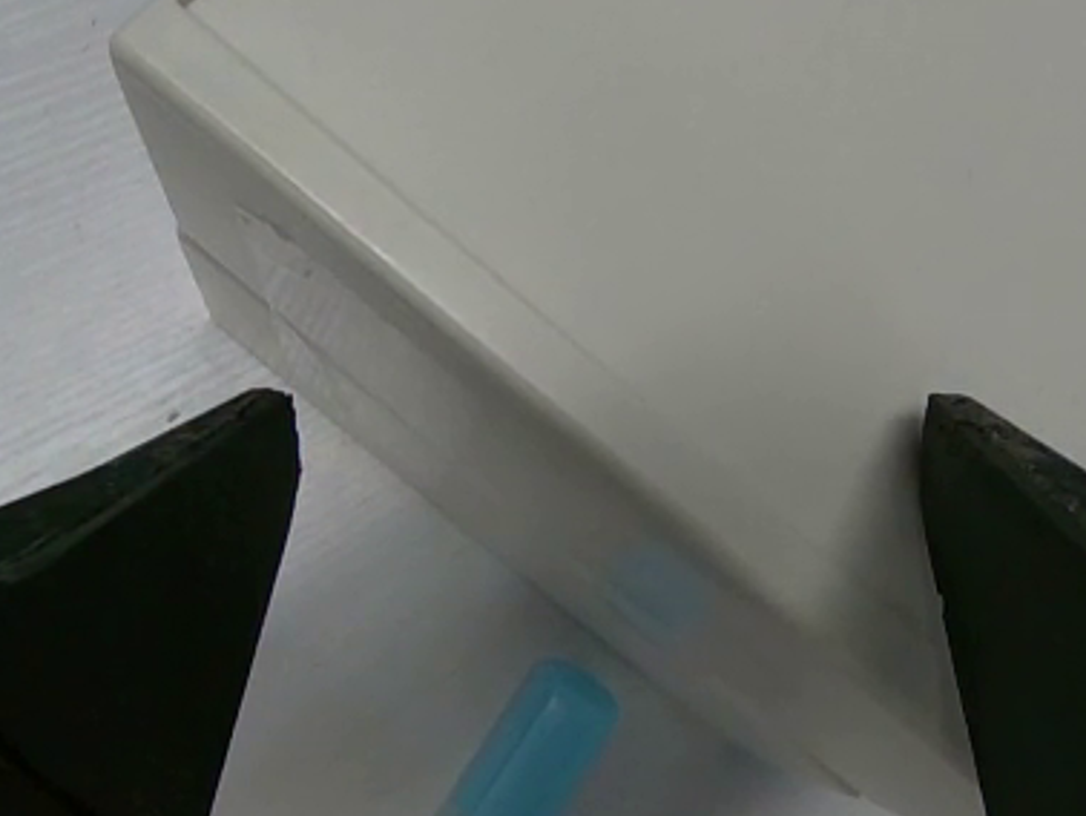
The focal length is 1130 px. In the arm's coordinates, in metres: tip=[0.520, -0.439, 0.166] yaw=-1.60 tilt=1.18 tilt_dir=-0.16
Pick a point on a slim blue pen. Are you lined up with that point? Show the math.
Slim blue pen: at (544, 742)
Where the gripper would land, going straight down: (601, 419)
Error right in the picture ≈ 0.023 m, ignoring height (the point only appears left of the landing spot because of the viewpoint)
Error up in the picture ≈ -0.054 m
Picture right, in the arm's axes = (cos(yaw), sin(yaw)) = (cos(-1.60), sin(-1.60)) = (-0.029, -1.000)
Picture up, in the arm's axes = (-sin(yaw), cos(yaw)) = (1.000, -0.029)
Move = error right × picture right + error up × picture up = 0.023 × (-0.029, -1.000) + (-0.054) × (1.000, -0.029) = (-0.055, -0.021) m
Goal = tip + move = (0.520, -0.439) + (-0.055, -0.021) = (0.465, -0.460) m
Distance to move = √((-0.055)² + (-0.021)²) = 0.059 m
Lined up (within 0.02 m)? 0.059 ≥ 0.02, so no
